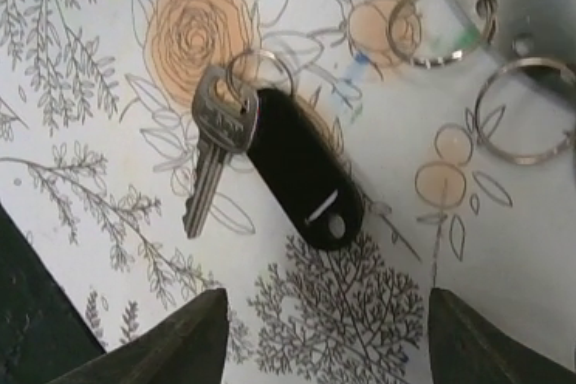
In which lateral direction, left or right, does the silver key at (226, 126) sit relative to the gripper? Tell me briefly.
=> To center on the silver key at (226, 126), the arm must translate left.
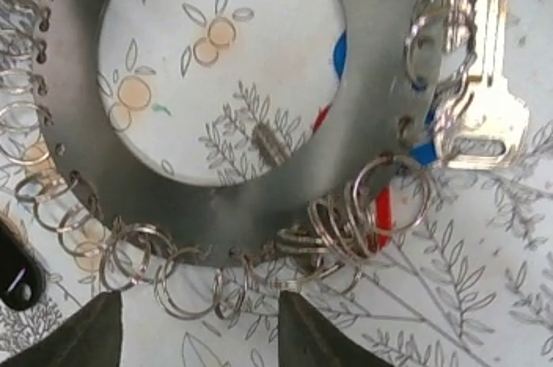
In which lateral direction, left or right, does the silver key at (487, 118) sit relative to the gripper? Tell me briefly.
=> To center on the silver key at (487, 118), the arm must translate right.
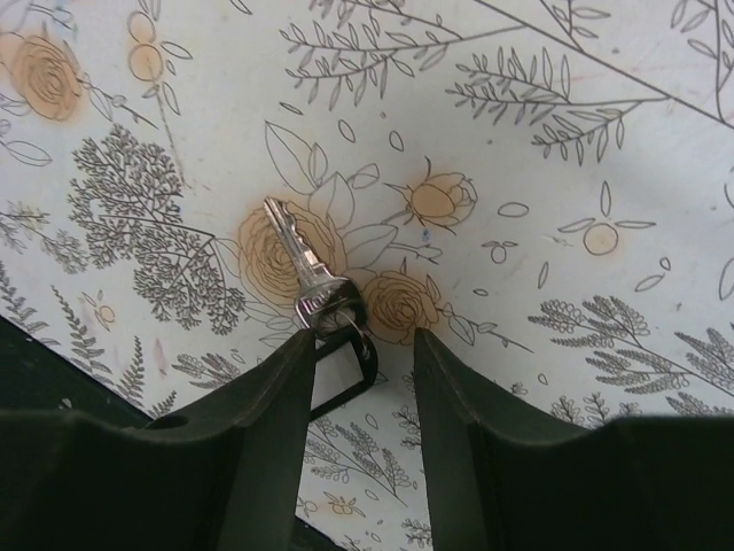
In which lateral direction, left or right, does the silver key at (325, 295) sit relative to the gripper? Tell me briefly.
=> To center on the silver key at (325, 295), the arm must translate left.
